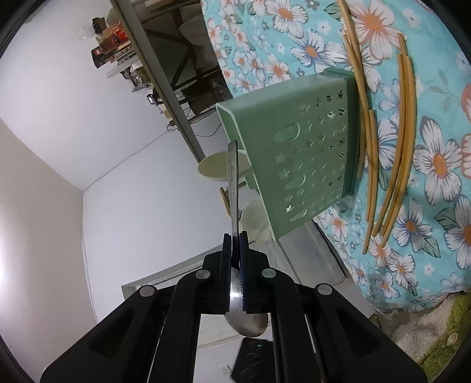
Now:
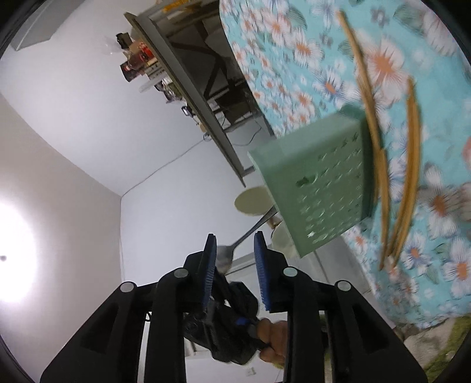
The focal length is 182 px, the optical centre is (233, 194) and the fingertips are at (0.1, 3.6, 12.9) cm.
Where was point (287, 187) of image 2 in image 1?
[265, 139]
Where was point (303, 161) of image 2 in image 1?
[285, 109]
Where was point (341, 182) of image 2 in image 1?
[325, 145]
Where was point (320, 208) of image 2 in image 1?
[300, 175]
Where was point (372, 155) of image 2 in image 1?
[357, 119]
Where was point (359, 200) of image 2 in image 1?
[342, 172]
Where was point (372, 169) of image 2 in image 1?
[356, 136]
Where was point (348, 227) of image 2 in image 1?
[328, 205]
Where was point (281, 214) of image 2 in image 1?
[256, 177]
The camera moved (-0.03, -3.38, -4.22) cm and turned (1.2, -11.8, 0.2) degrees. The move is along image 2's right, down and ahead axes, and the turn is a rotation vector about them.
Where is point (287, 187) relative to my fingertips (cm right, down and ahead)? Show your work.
Same point in image 1: (265, 139)
Lens distortion: small
Corrected for the turn = (265, 139) rotated by (-1.2, 11.8, -0.2) degrees = (305, 140)
Disparity in y = 140 − 187 = -47 px
Pixels from centre = 140 − 194 = -54 px
Depth = (focal length × move down − pixels from centre × move ahead) / disparity = (182 × (-3.38) − (-54) × (-4.22)) / (-47) = (-615.16 − 227.88) / (-47) = -843.04 / (-47) = 17.9 cm
Right of the camera ≈ 5.5 cm
Down from the camera ≈ -0.7 cm
Offset = (right, down, depth) − fingertips = (5.5, -0.7, 17.9) − (0.1, 3.6, 12.9) = (5.4, -4.3, 5.0) cm
Would the fingertips close on that exact spot? no
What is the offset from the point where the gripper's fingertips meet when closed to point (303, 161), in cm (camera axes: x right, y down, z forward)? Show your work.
Same point in image 1: (285, 109)
Lens distortion: too large to triangulate
Estimated depth ≈ 16.0 cm
Right of the camera ≈ 6.6 cm
Down from the camera ≈ -3.1 cm
Offset = (right, down, depth) − fingertips = (6.6, -3.1, 16.0) − (0.1, 3.6, 12.9) = (6.5, -6.7, 3.1) cm
Would the fingertips close on that exact spot? no
